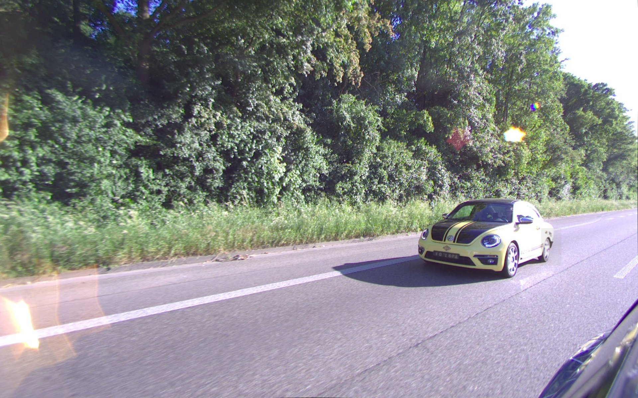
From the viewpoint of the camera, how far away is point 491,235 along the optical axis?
630cm

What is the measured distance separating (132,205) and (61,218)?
2.00 metres

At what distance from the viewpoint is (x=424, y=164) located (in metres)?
19.5

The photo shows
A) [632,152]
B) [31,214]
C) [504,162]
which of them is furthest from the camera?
[632,152]

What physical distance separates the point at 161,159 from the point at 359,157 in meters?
8.92

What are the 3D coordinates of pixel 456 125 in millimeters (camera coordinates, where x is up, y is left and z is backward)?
(4493, -9517, -22211)

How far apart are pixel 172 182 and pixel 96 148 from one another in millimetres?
2293

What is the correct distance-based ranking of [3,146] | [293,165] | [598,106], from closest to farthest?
1. [3,146]
2. [293,165]
3. [598,106]

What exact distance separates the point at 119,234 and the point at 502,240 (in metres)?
7.99

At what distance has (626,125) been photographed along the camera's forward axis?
6471cm

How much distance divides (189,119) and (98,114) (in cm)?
288

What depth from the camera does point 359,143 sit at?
1617 cm

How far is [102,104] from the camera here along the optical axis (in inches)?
373

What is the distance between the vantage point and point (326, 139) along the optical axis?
1511cm

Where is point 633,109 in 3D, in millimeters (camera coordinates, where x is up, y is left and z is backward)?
(13851, -53163, -55046)

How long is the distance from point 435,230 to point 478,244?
1.05m

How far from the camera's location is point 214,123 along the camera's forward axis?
13272 millimetres

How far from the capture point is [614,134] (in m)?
65.2

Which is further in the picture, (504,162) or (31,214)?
(504,162)

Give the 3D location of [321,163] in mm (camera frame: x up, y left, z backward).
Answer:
(1332, -285, -14476)

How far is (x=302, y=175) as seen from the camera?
13907 millimetres

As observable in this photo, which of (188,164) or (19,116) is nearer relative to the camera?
(19,116)

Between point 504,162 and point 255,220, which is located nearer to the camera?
point 255,220
